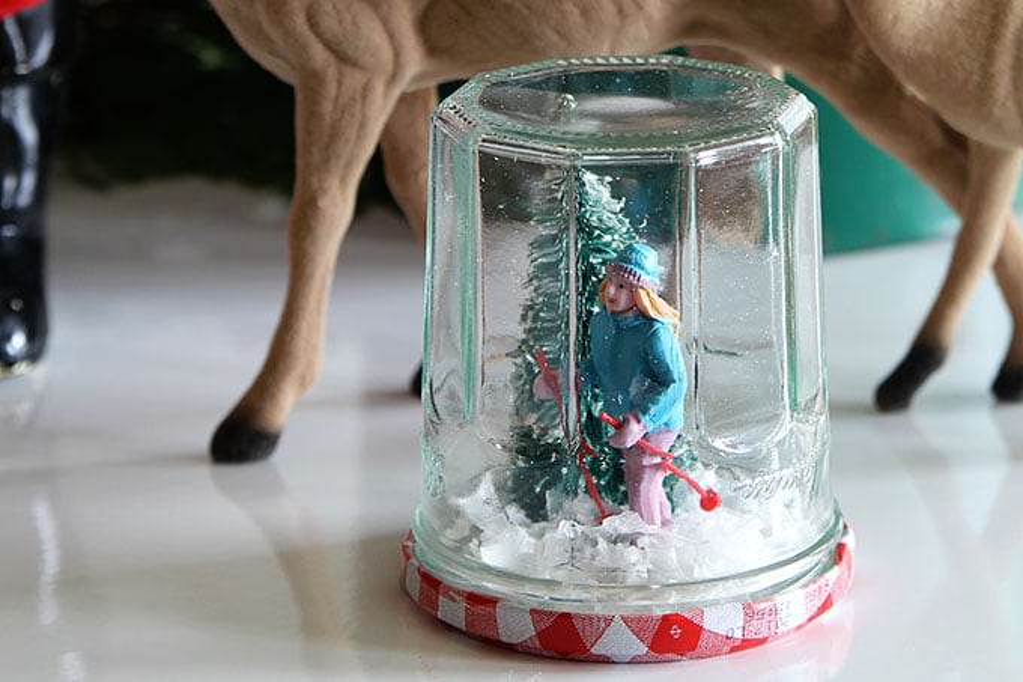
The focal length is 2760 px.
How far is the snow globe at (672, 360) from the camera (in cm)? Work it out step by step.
Opposite edges: (626, 56), (626, 664)
Actual size: about 10.8 cm
Apparent size = 664 - 56 = 608 px
Depth = focal length * actual size / apparent size = 2760 * 10.8 / 608 = 49.0 cm
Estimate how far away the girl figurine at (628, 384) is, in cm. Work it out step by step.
Opposite edges: (644, 243), (644, 521)
Actual size: about 4.8 cm
Apparent size = 521 - 243 = 278 px
Depth = focal length * actual size / apparent size = 2760 * 4.8 / 278 = 47.7 cm
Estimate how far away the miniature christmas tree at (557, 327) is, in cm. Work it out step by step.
Opposite edges: (555, 170), (544, 520)
Actual size: about 6.2 cm
Apparent size = sqrt((555 - 544)^2 + (520 - 170)^2) = 350 px
Depth = focal length * actual size / apparent size = 2760 * 6.2 / 350 = 48.9 cm
